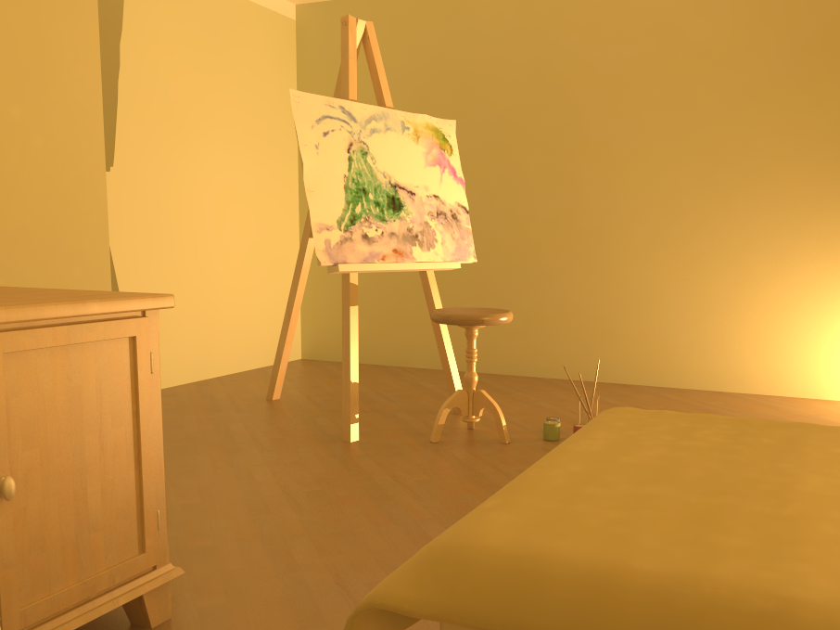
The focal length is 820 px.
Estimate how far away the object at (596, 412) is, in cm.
371.6
